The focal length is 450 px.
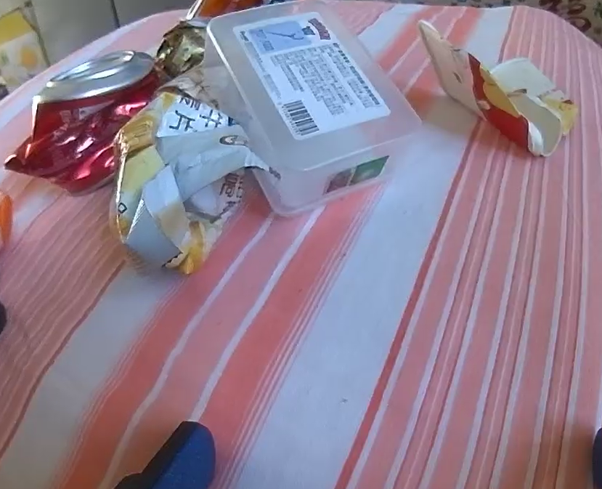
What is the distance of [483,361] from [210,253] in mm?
103

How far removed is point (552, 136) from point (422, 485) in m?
0.155

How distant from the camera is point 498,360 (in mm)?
114

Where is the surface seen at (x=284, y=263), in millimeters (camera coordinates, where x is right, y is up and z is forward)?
(-6, -6, 156)

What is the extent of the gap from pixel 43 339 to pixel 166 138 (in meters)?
0.090

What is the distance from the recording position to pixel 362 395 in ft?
0.378

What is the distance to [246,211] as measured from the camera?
0.589 ft

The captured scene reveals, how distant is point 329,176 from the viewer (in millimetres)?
156

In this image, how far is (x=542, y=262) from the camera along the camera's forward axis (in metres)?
0.134

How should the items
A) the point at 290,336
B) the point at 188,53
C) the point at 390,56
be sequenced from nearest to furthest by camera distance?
1. the point at 290,336
2. the point at 188,53
3. the point at 390,56

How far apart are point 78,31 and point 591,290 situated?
1521mm

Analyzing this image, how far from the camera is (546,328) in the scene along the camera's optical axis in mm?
117

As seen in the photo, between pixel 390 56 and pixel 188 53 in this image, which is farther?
pixel 390 56

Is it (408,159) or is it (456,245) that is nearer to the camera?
(456,245)

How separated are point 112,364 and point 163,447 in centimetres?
5.1

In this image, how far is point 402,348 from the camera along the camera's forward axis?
0.124 m

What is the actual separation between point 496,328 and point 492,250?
0.108 feet

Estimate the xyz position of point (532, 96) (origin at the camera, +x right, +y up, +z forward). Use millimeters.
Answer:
(110, 78, 194)

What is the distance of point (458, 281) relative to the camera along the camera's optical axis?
13.7 cm

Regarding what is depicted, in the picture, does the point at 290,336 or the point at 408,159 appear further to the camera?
the point at 408,159

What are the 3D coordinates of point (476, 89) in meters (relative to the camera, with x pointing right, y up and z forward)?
(0.075, 0.072, 0.184)

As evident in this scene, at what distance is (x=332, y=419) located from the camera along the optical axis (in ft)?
0.368

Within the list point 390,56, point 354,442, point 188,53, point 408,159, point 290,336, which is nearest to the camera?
point 354,442
